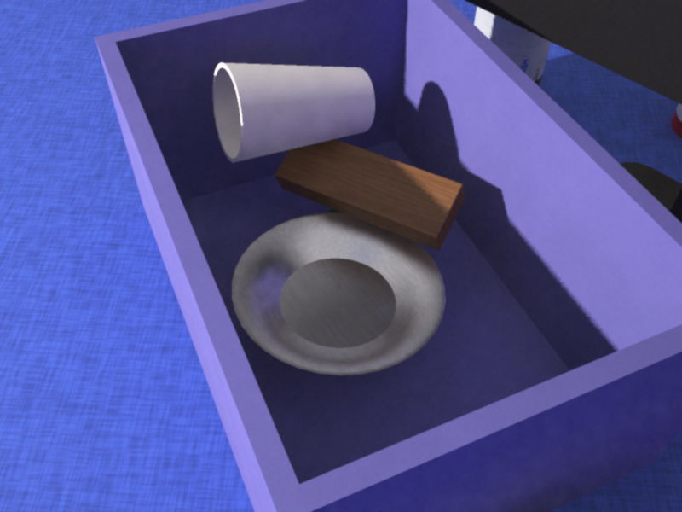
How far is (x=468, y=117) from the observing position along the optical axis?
54.3 cm

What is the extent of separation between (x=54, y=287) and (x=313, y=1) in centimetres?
30.8

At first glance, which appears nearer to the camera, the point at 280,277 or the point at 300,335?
the point at 300,335

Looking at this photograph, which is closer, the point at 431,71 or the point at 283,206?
the point at 431,71

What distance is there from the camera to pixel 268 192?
0.640 meters

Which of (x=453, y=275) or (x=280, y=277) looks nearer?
(x=280, y=277)

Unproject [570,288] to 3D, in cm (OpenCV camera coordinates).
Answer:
(15.9, 2.2, 48.4)

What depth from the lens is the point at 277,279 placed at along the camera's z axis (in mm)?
518

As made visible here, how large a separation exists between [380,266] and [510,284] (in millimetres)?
111

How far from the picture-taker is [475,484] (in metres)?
0.345

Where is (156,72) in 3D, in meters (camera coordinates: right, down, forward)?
(-0.140, -0.138, 0.531)

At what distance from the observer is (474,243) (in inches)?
23.58

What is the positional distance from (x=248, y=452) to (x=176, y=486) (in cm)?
15.8

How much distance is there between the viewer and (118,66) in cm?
48.1

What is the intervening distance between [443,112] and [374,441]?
27.1cm

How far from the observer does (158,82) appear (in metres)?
0.537

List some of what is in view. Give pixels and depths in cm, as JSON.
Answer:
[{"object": "cup", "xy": [287, 107], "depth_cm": 49.6}, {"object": "block", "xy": [374, 189], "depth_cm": 52.6}]

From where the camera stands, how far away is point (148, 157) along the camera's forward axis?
41.9 centimetres
